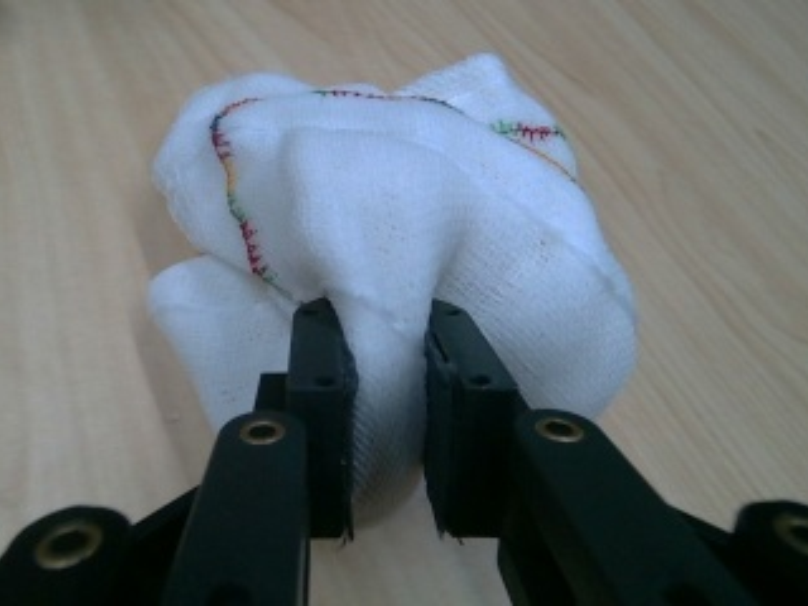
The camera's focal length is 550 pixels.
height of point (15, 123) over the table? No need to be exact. 0.00 m
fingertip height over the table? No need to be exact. 0.04 m
